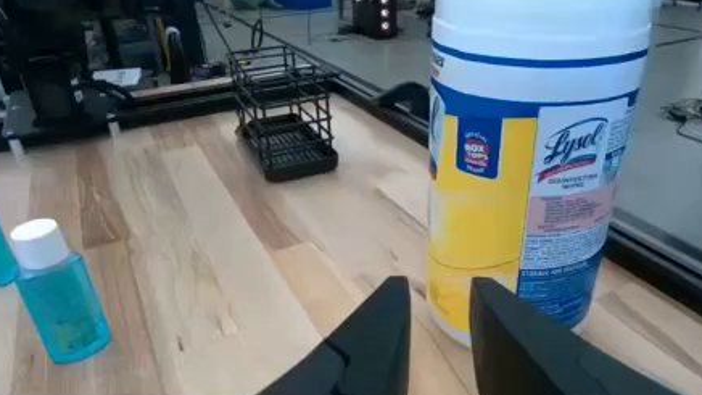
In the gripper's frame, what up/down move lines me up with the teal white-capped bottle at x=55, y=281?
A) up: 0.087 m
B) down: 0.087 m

B)

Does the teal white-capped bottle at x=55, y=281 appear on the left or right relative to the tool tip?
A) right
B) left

B)

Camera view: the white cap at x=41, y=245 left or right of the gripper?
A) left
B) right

A)

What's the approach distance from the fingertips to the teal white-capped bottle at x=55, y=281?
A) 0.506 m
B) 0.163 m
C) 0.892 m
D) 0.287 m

B)

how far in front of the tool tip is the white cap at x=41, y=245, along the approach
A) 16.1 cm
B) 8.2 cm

A)

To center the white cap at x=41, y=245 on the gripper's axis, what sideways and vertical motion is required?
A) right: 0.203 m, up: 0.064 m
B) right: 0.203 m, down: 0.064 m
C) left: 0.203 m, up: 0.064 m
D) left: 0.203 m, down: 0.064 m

D)

